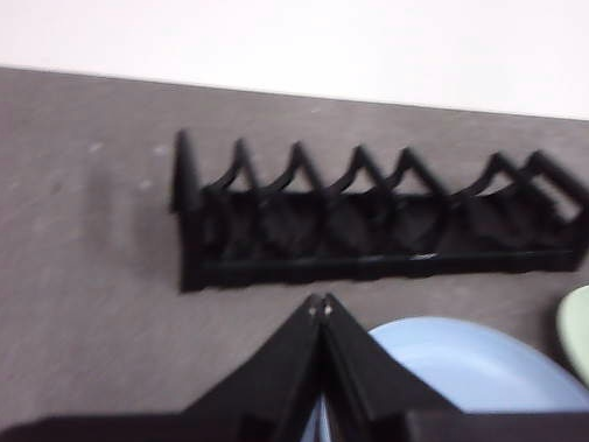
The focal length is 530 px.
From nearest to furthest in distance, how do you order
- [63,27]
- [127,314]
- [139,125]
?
1. [127,314]
2. [139,125]
3. [63,27]

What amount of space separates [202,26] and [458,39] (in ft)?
1.310

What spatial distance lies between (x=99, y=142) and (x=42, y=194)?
0.111 meters

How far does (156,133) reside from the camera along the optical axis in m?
0.610

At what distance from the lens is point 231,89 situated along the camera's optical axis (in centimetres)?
76.5

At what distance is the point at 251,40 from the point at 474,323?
1.656ft

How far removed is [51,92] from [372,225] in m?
0.422

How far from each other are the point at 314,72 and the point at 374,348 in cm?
74.1

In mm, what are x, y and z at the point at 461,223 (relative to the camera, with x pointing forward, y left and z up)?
(561, -179, -3)

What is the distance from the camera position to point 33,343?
13.62 inches

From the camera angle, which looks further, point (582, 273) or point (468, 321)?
point (582, 273)

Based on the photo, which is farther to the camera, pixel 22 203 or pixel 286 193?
pixel 286 193

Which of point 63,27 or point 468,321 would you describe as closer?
point 468,321

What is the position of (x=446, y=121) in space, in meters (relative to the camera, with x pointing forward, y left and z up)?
(0.823, -0.240, 0.157)

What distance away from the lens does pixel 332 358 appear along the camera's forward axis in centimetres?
10.1

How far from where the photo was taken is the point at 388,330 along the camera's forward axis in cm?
37.8

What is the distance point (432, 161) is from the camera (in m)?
0.693

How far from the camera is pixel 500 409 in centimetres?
36.3

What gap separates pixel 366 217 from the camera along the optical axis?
509 millimetres

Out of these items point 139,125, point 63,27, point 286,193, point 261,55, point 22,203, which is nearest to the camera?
point 22,203

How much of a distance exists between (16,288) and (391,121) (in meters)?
0.557

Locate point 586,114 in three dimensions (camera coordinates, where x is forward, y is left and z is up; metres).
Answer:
(0.978, -0.552, 0.201)

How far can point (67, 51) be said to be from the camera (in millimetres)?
693
